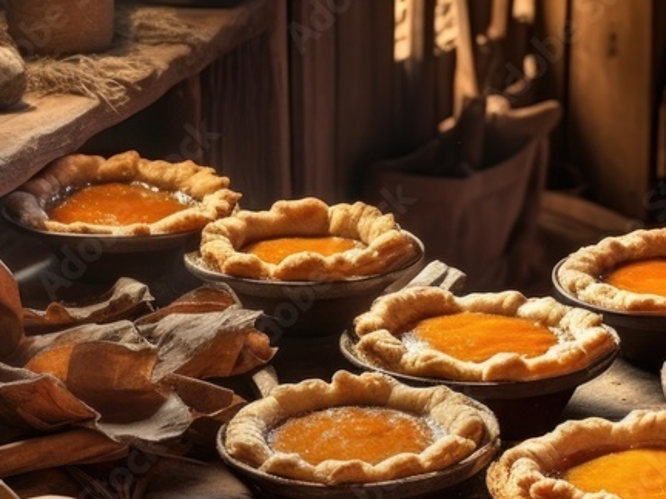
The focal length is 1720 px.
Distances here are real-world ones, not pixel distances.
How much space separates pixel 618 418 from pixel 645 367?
340mm

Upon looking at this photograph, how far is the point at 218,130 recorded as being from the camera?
19.7 feet

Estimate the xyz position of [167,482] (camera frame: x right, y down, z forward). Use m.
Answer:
(-0.33, 0.47, 3.46)

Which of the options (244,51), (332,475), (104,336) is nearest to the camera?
(332,475)

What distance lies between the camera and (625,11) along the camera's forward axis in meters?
8.84

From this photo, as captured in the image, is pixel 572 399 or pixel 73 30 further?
pixel 73 30

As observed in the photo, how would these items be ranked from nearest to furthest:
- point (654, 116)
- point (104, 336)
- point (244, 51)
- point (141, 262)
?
point (104, 336) → point (141, 262) → point (244, 51) → point (654, 116)

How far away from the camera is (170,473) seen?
3.51 metres

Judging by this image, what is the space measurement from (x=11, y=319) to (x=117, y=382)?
0.30m

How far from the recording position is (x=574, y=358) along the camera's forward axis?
3.56 metres

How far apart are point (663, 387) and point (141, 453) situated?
1072 millimetres

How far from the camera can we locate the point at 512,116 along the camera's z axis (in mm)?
7828

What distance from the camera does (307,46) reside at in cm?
633

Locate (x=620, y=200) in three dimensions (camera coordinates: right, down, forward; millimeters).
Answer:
(1530, -260, 9100)

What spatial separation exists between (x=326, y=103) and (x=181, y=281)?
2277 mm

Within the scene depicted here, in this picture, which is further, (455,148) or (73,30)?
(455,148)

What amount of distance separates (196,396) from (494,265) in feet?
14.3

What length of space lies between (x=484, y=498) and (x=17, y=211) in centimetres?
152

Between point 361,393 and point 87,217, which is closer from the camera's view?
point 361,393

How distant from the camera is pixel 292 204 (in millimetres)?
4504

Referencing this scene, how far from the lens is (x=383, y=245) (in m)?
4.16

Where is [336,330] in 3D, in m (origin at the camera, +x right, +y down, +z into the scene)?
(0.01, 0.20, 4.22)

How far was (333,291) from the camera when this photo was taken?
13.3ft
